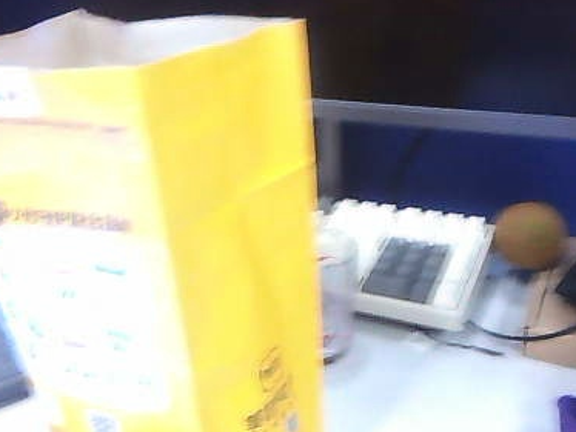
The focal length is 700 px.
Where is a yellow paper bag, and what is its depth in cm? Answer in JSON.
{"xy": [131, 162], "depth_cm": 26.8}
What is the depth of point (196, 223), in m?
0.289
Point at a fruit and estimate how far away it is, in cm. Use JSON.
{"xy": [532, 231], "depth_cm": 59.0}
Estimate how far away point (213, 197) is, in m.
0.293
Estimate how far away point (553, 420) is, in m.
0.480
